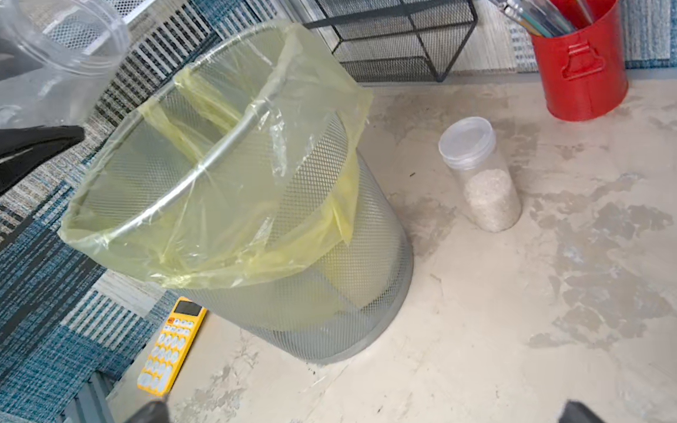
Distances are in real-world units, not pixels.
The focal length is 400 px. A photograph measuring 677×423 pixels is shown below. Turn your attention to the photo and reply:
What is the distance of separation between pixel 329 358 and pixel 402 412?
0.103m

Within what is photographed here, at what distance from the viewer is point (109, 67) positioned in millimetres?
275

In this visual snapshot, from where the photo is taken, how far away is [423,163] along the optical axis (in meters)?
0.585

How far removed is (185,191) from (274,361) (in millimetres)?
319

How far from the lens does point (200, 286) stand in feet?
1.054

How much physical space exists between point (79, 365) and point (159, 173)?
1.537 feet

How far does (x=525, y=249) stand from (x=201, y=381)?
465mm

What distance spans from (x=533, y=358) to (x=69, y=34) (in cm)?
42.7

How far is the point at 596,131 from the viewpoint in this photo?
1.469 feet

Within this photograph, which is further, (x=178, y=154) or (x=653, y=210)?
(x=178, y=154)

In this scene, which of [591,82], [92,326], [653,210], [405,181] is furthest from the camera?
[92,326]

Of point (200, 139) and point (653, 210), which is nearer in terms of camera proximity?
point (653, 210)

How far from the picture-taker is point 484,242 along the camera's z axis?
0.448 m

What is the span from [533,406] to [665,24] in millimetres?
432

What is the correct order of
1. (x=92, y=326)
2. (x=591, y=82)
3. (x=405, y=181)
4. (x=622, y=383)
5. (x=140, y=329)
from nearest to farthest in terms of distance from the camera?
1. (x=622, y=383)
2. (x=591, y=82)
3. (x=405, y=181)
4. (x=92, y=326)
5. (x=140, y=329)

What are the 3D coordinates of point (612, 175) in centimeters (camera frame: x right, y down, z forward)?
(29.3, -3.6, 40.4)

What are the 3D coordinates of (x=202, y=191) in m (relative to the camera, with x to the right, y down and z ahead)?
(-0.090, -0.013, 0.273)

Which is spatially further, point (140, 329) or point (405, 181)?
point (140, 329)

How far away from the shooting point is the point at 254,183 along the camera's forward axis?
286mm

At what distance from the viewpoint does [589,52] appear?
0.403 metres

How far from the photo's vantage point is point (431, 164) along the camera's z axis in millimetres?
575

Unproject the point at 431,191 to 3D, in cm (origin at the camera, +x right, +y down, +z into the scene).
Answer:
(13.0, -2.6, 54.2)

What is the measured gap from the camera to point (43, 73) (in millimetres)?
254
